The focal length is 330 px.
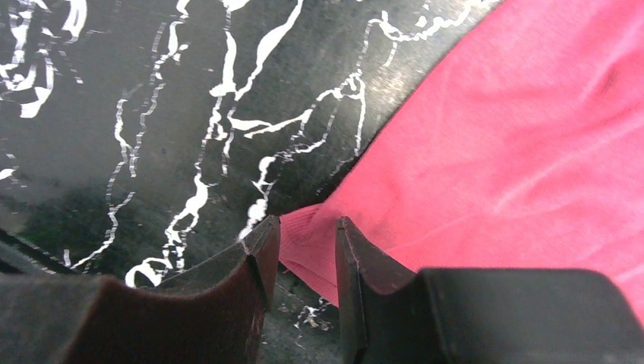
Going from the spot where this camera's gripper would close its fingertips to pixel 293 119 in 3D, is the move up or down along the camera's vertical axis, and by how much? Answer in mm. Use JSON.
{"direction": "up", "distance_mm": 51}

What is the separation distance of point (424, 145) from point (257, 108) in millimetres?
85

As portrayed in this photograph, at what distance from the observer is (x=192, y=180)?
17.8 cm

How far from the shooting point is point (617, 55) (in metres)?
0.143

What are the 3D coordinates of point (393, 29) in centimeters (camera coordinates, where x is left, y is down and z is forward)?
(-3.4, -7.4, 15.6)

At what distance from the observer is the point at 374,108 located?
0.163 m

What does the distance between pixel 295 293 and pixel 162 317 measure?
14.4 centimetres

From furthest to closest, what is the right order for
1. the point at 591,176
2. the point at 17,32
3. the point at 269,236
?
the point at 17,32
the point at 591,176
the point at 269,236

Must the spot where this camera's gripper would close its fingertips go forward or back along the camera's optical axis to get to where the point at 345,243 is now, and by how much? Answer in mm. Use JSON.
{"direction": "back", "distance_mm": 39}

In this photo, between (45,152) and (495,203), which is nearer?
(495,203)

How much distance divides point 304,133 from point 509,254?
121mm

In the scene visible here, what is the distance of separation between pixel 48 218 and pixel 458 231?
22.9 cm

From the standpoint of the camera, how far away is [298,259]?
0.169 metres

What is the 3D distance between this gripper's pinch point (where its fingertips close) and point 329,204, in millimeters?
15

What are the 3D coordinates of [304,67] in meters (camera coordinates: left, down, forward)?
(0.009, -0.059, 0.162)

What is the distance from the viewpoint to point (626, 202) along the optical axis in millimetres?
155

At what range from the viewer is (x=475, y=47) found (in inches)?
5.78

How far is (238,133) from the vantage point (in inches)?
6.75

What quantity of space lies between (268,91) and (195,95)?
0.127 ft

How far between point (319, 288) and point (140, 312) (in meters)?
0.141

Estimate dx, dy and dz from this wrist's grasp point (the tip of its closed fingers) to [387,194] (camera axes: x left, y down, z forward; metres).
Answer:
(-0.038, -0.013, 0.005)

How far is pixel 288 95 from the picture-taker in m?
0.166

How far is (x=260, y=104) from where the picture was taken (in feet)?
0.551

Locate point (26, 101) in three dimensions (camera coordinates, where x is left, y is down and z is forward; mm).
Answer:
(164, -47, 180)

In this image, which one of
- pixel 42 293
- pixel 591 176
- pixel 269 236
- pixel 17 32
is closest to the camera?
pixel 42 293

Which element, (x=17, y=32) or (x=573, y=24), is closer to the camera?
(x=573, y=24)

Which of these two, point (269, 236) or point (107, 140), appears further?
point (107, 140)
